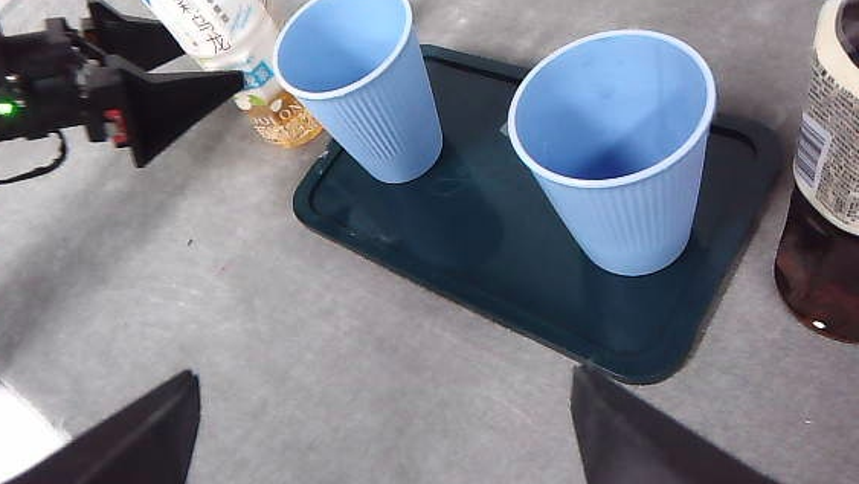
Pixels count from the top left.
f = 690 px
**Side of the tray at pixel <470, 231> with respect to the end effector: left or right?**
right

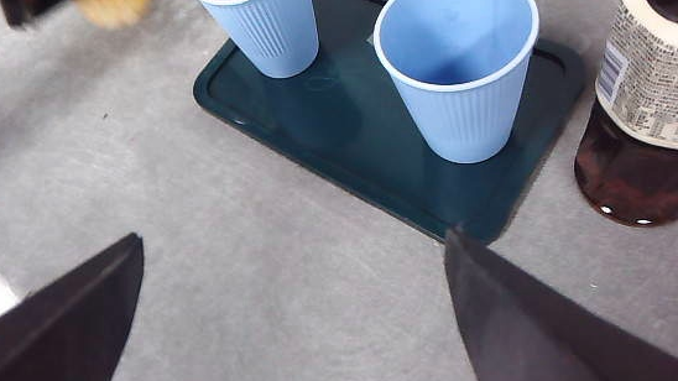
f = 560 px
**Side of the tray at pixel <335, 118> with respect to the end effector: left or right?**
right

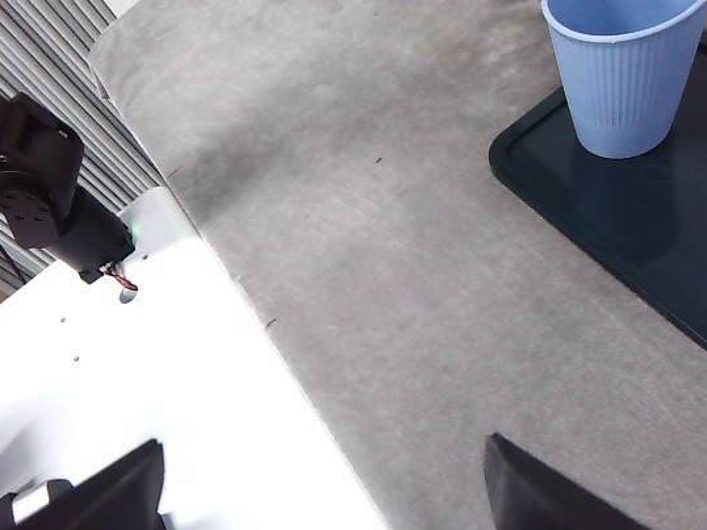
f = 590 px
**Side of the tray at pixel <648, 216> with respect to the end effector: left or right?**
right

